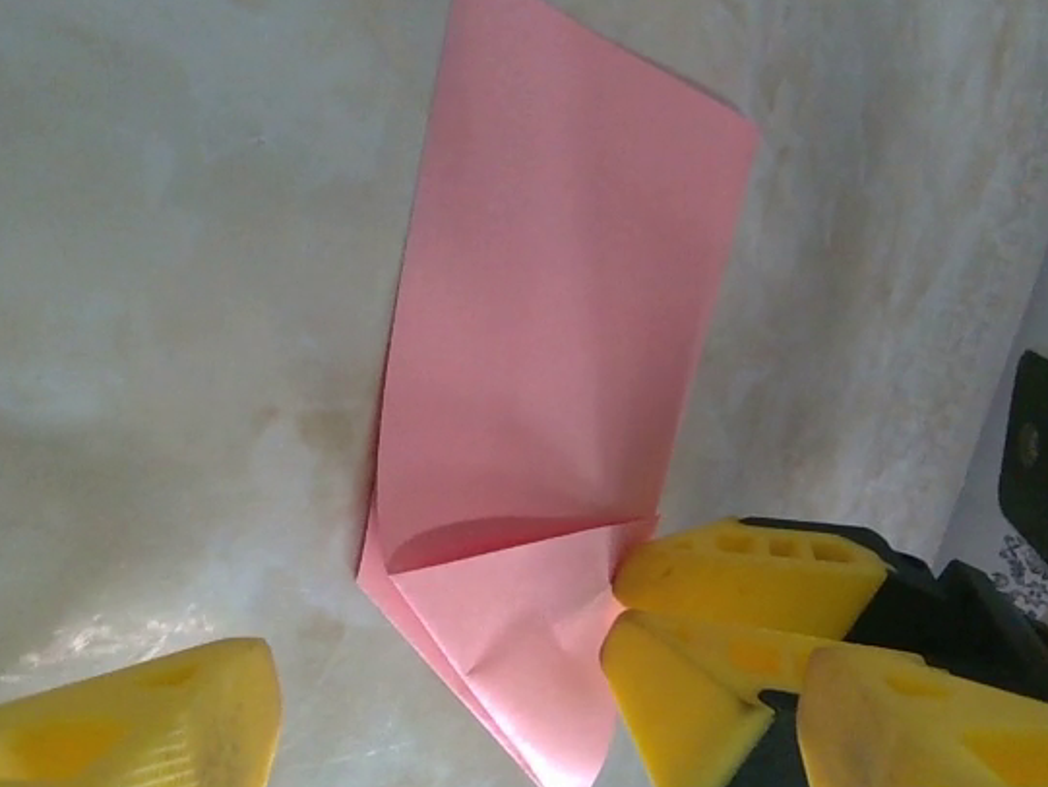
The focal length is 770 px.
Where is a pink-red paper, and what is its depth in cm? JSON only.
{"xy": [582, 179], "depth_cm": 14.6}
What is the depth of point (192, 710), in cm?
7.3
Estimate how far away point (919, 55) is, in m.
0.264
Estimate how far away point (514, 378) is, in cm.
14.7
